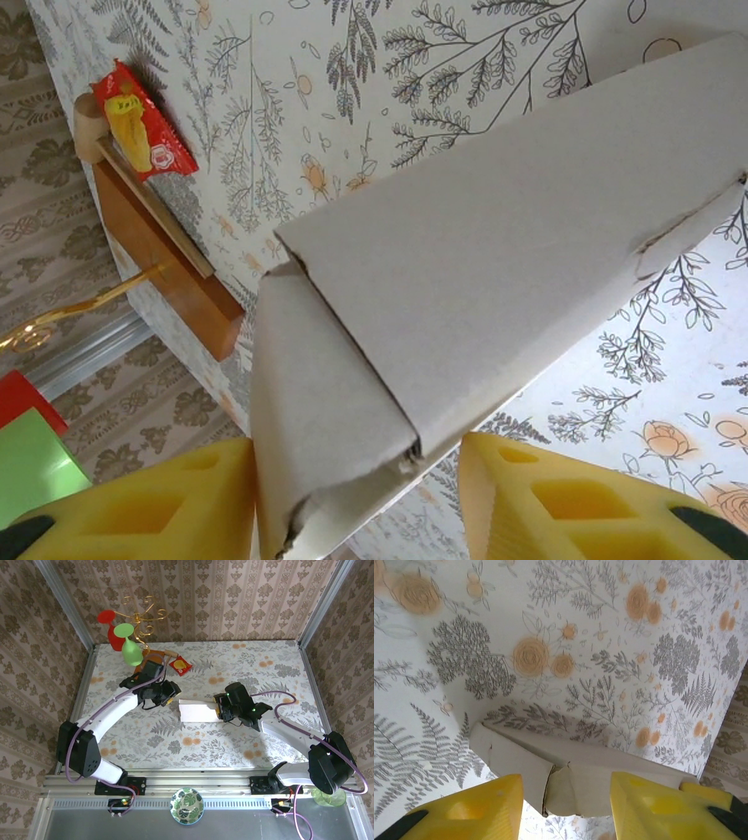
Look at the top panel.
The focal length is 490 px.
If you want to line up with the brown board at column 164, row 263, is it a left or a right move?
left
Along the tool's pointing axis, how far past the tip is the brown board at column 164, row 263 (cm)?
36.4cm more.
